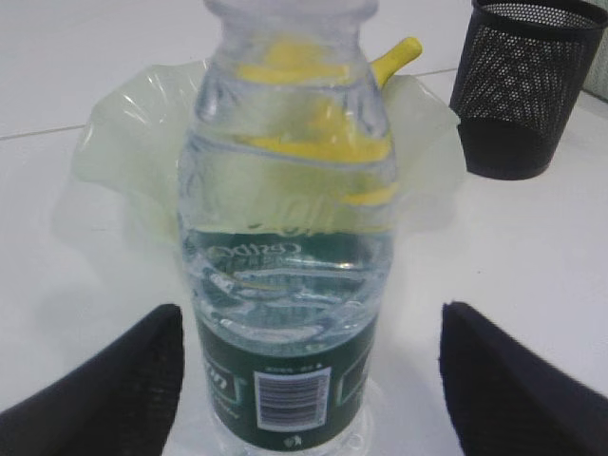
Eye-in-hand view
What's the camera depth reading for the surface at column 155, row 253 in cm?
26.5
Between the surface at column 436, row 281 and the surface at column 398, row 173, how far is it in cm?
7.6
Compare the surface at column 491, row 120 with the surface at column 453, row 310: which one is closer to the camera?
surface at column 453, row 310
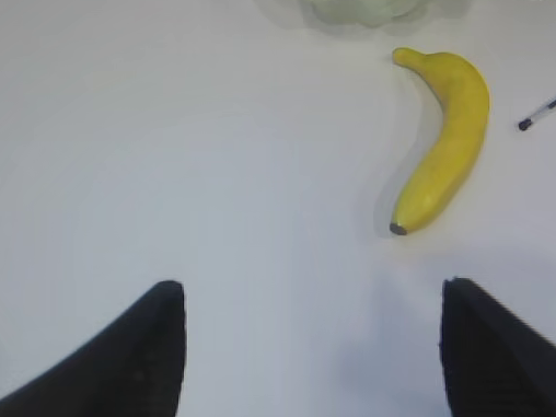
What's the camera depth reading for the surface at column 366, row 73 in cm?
49.5
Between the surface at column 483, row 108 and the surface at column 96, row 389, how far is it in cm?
41.3
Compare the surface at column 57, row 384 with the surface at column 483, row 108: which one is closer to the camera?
surface at column 57, row 384
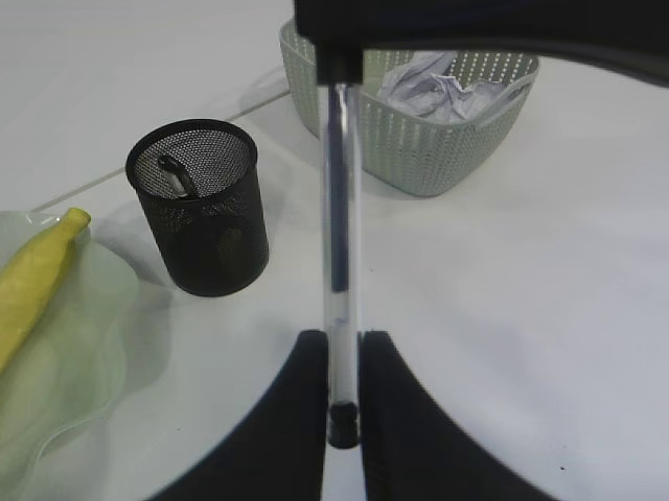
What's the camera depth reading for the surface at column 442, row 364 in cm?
35.0
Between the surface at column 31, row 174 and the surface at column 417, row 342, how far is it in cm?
37.2
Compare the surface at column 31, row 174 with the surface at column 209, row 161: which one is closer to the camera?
surface at column 209, row 161
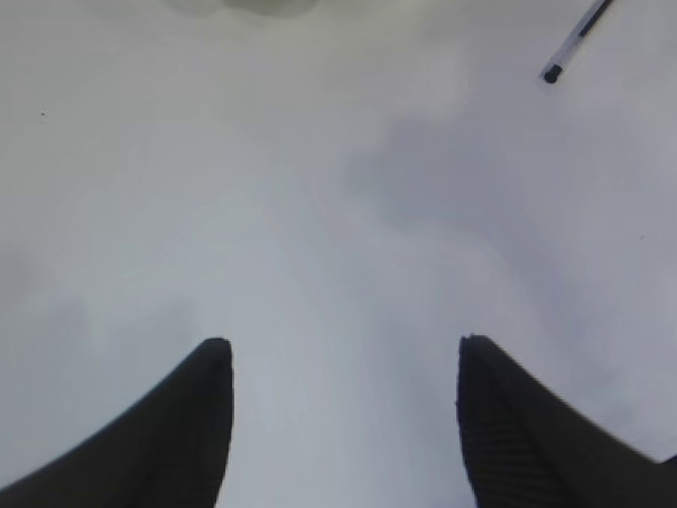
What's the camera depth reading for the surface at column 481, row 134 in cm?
35.0
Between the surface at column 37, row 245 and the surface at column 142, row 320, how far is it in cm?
8.4
